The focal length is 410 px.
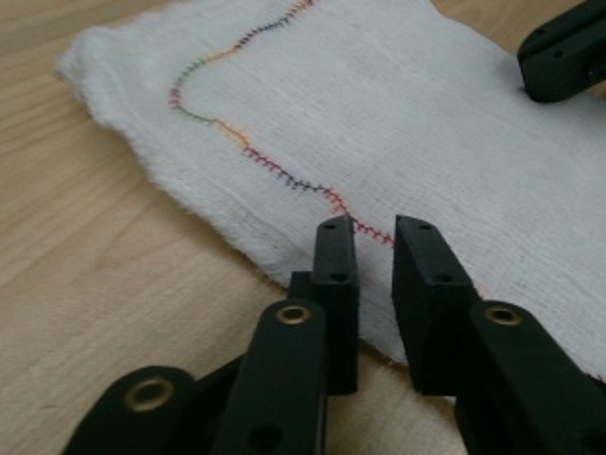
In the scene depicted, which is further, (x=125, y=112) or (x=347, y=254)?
(x=125, y=112)

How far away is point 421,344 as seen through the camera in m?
0.07

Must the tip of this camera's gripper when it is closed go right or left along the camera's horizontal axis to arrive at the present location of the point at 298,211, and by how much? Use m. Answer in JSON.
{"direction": "left", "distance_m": 0.019}

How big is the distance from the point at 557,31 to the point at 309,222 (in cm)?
12.4

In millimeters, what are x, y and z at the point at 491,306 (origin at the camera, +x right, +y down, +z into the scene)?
(32, 13, 67)

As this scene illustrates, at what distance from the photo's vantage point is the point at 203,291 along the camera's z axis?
0.11m

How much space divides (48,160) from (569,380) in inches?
5.43

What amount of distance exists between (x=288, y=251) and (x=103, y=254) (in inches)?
1.92

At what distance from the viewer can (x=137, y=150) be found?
12.2 cm

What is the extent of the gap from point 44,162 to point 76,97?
0.03 metres

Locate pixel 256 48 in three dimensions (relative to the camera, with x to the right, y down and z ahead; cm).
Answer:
(-1.7, -6.6, 15.3)

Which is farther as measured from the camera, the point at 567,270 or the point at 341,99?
the point at 341,99

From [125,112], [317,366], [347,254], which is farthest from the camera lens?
[125,112]

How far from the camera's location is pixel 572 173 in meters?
0.14

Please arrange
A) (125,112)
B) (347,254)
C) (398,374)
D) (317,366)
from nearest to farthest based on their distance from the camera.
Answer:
1. (317,366)
2. (347,254)
3. (398,374)
4. (125,112)

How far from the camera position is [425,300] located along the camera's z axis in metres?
0.07

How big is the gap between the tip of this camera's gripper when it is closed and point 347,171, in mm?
30

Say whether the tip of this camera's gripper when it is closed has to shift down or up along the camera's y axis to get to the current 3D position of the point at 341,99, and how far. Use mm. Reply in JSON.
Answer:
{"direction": "up", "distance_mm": 53}

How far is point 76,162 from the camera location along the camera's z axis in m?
0.13

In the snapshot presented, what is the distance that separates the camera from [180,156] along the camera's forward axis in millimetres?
125

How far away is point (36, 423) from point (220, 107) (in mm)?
98

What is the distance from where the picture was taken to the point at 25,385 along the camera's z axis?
0.10 m

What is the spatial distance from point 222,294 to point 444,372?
60 mm

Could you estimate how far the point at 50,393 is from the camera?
0.10 m

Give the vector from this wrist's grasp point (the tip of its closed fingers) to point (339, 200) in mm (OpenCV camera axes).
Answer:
(-7, -16, 11)

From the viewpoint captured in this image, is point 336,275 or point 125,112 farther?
point 125,112

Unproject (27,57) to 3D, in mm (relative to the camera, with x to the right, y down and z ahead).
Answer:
(-93, -57, 145)
